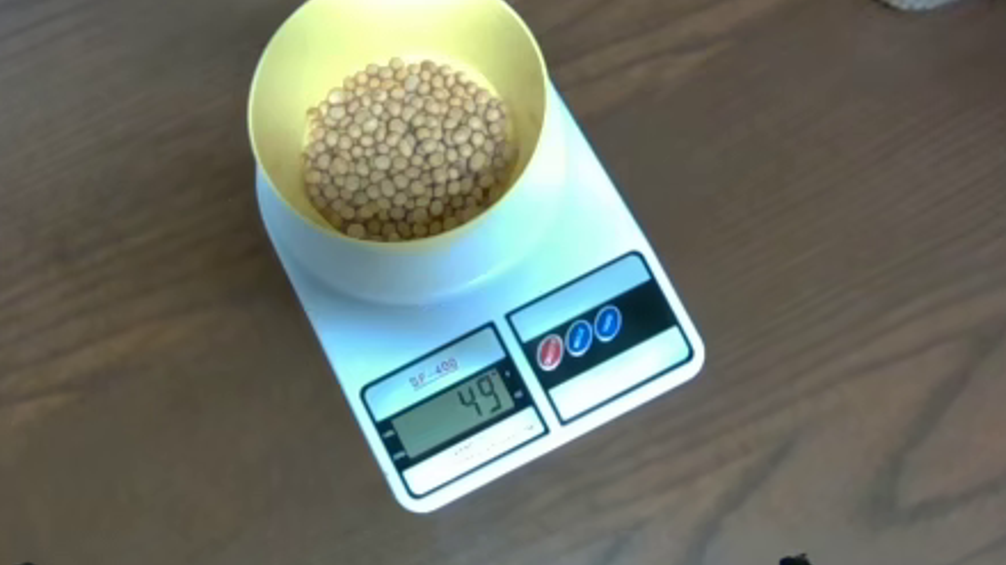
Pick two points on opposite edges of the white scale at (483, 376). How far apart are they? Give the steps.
Physical size ≈ 14.9 cm
Edge pixels: (336, 374), (635, 224)
Size in the image = √((635 − 336)² + (374 − 224)²) = 335 px
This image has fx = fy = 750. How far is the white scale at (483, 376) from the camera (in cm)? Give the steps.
Distance = focal length × physical size / size in the image = 750 × 14.9 / 335 = 33.4 cm
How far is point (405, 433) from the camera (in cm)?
32.7
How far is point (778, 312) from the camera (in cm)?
34.2
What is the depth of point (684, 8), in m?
0.378
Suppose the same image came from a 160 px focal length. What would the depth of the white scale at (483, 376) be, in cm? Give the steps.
Distance = focal length × physical size / size in the image = 160 × 14.9 / 335 = 7.1 cm
